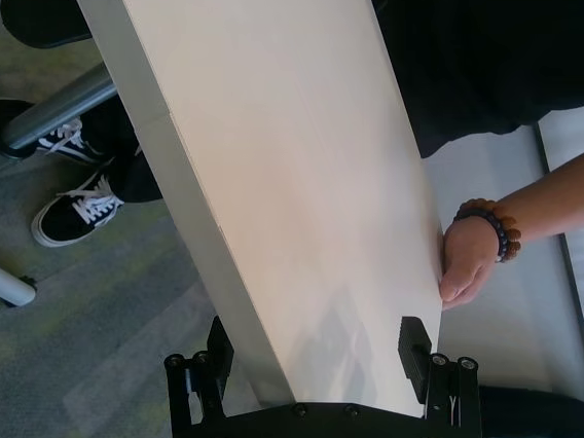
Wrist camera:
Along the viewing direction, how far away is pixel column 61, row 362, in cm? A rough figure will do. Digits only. 78
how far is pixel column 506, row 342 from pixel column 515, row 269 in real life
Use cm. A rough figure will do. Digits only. 29
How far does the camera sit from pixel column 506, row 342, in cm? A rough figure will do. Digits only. 145
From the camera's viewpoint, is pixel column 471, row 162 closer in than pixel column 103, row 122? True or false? false
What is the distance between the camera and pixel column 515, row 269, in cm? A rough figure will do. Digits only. 137
